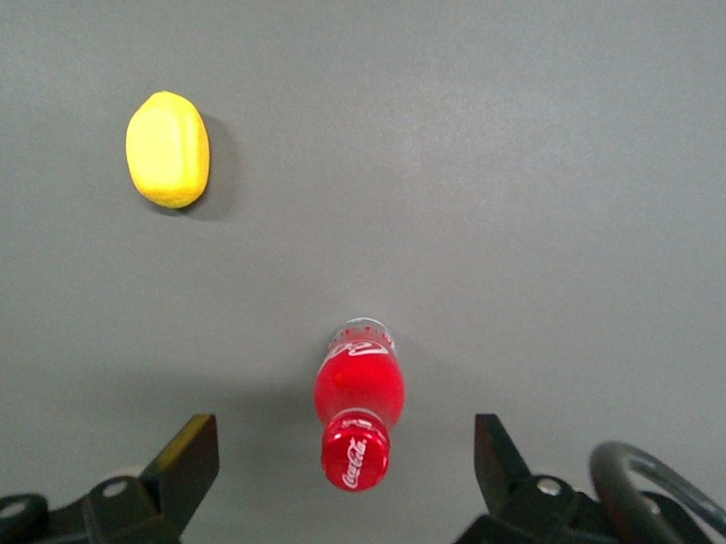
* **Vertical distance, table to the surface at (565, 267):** 0 millimetres
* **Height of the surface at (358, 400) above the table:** 151 millimetres
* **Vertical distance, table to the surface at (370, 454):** 186 millimetres
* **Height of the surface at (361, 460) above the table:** 186 millimetres
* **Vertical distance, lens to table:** 344 millimetres
